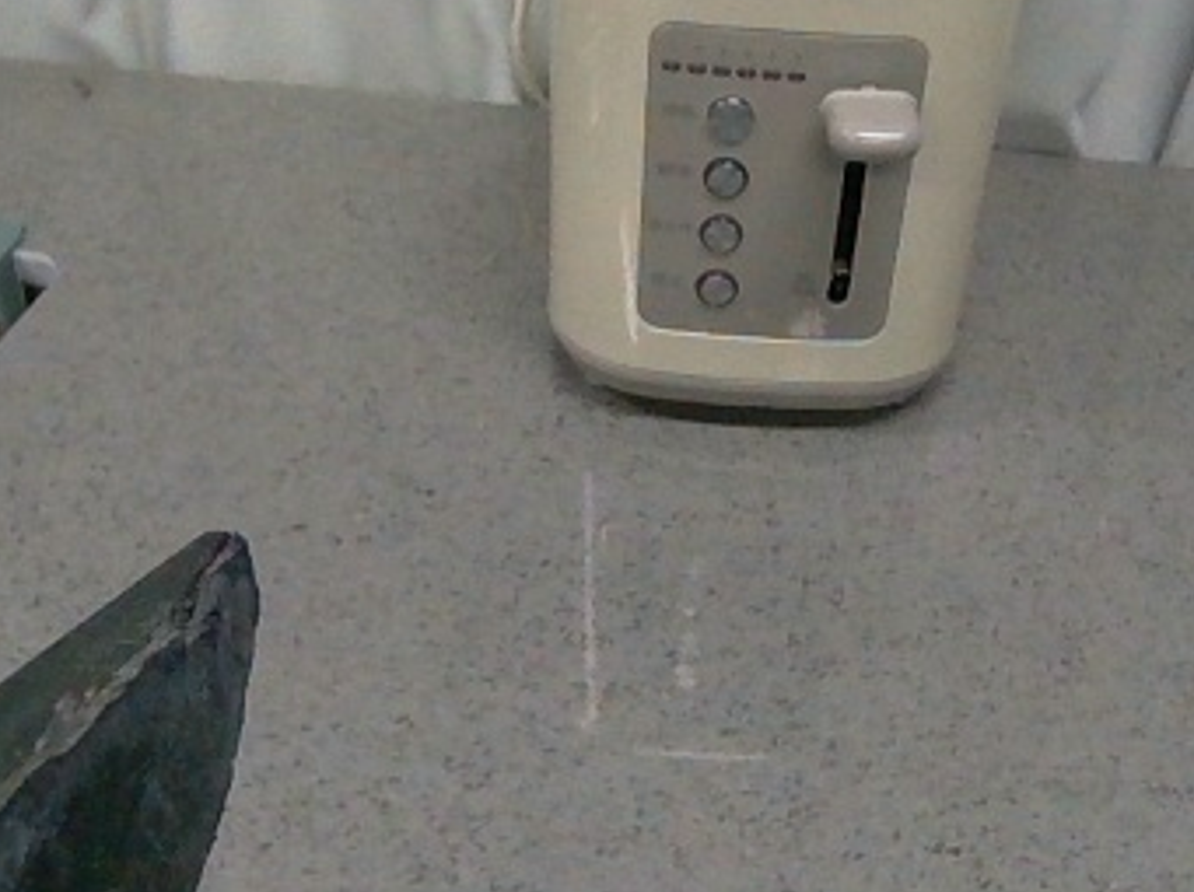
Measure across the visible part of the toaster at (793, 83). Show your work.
Physical span ≈ 14.6 cm
Edge pixels: (546, 67), (1001, 97)
Span in the image = √((1001 − 546)² + (97 − 67)²) = 456 px
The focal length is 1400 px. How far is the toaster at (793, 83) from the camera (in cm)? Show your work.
Depth = focal length × physical span / span in the image = 1400 × 14.6 / 456 = 44.8 cm
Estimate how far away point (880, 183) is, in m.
0.44
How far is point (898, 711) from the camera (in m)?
0.40
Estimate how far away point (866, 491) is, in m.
0.48
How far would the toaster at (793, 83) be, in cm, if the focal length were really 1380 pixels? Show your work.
Depth = focal length × physical span / span in the image = 1380 × 14.6 / 456 = 44.2 cm
